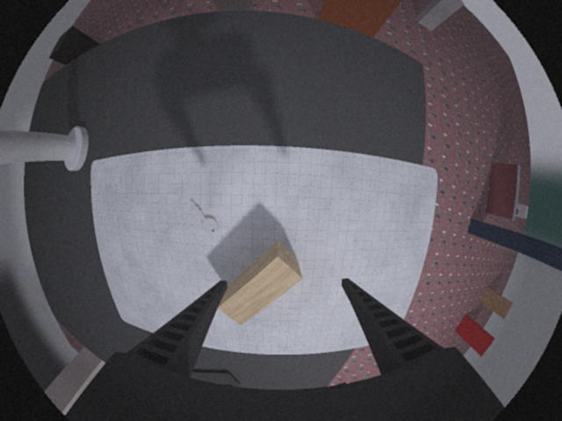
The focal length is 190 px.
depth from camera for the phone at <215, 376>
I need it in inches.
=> 11.0 in
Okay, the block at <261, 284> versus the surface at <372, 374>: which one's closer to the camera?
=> the block at <261, 284>
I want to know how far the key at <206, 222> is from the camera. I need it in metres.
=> 0.226 m
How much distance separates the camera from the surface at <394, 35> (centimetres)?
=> 80.4 cm
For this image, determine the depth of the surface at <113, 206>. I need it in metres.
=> 0.222 m
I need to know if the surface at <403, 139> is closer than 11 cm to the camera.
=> no
